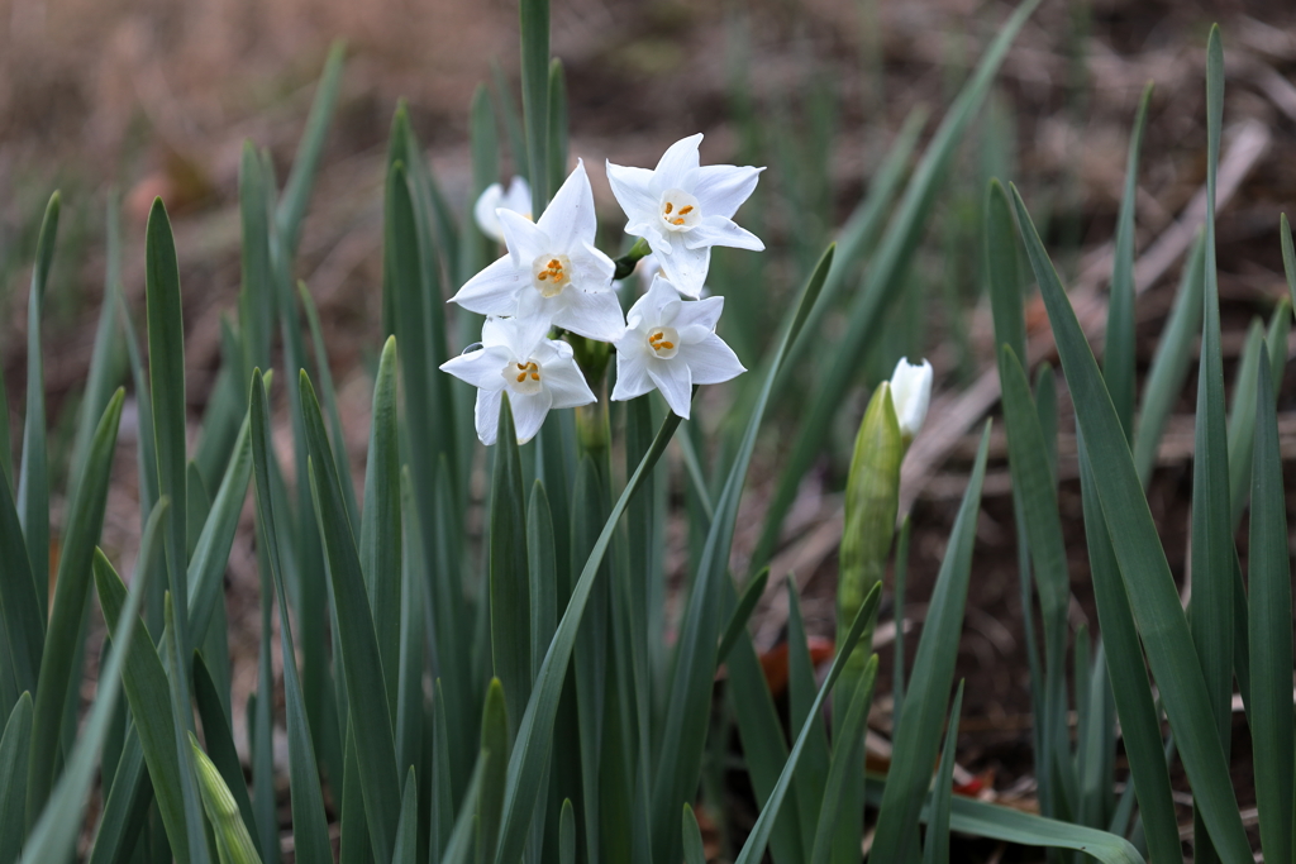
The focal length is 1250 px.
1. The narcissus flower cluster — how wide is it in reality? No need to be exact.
3 inches
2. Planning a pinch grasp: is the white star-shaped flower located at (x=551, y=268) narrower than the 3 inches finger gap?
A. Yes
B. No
A
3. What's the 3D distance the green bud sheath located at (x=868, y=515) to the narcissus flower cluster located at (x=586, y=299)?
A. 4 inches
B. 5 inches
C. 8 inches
A
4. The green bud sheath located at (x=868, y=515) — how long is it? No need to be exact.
3 inches
